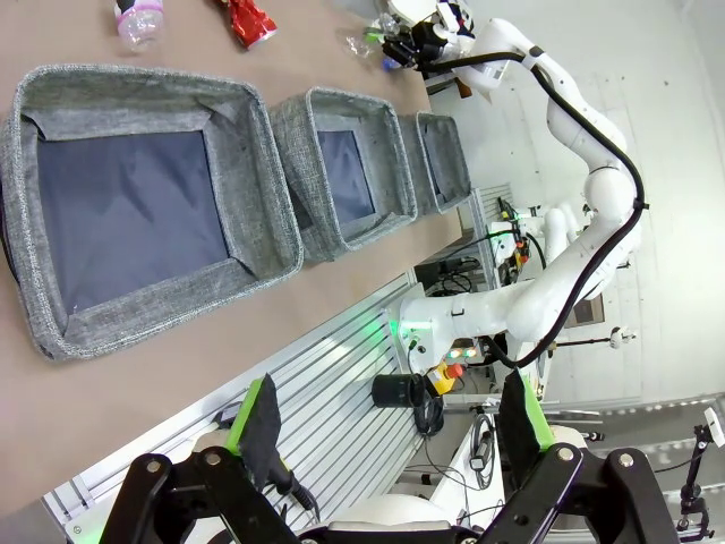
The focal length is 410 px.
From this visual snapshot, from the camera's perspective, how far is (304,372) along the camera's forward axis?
0.753 metres

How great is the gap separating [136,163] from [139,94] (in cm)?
7.0

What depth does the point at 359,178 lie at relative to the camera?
0.716m

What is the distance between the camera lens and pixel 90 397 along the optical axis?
11.60 inches

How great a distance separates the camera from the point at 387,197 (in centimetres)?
75.1

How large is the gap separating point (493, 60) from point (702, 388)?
419.2 centimetres

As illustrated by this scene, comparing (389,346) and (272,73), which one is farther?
(389,346)

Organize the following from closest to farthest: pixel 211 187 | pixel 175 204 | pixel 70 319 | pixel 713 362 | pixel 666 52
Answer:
pixel 70 319, pixel 175 204, pixel 211 187, pixel 666 52, pixel 713 362

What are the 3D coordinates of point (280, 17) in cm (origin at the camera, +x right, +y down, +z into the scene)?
(-14.5, -43.6, 58.4)

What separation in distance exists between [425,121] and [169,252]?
737 mm

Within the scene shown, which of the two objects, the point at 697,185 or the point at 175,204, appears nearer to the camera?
the point at 175,204

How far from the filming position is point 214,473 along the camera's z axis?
8.7 centimetres

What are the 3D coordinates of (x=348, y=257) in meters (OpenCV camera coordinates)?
(-0.031, -0.033, 0.667)

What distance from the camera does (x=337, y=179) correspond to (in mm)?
659

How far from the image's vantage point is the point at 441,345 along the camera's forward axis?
40.80 inches

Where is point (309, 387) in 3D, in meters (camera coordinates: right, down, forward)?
(-0.109, 0.206, 0.759)

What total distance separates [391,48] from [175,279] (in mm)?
673

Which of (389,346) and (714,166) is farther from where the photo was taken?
(714,166)

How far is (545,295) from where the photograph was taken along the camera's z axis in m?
0.853

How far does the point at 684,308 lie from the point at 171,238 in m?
4.065

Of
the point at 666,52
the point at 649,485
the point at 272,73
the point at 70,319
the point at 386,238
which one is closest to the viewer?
the point at 649,485

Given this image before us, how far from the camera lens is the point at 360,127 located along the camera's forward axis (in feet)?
2.374

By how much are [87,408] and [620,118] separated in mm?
3775
